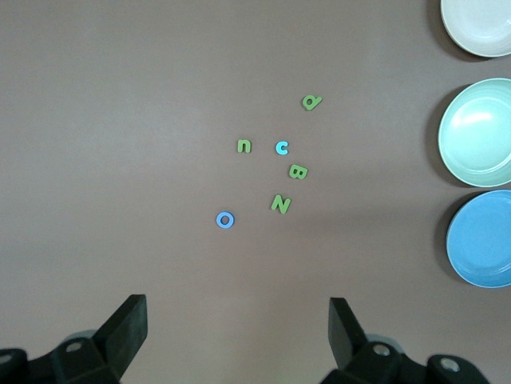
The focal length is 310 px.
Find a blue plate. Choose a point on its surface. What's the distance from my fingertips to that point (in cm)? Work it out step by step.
Where the fingertips would meet: at (238, 312), depth ≈ 16.4 cm
Blue plate: at (480, 230), depth ≈ 61.3 cm
Forward = object depth - fingertip depth = 61.3 - 16.4 = 44.9 cm
Right of the fingertips ≈ 45.5 cm
Down from the fingertips ≈ 0.7 cm
Total distance = sqrt(forward^2 + right^2 + down^2) = sqrt(44.9^2 + 45.5^2 + 0.7^2) = 63.9 cm
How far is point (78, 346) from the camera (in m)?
0.104
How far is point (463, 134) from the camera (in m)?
0.586
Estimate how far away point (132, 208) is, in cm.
60.4
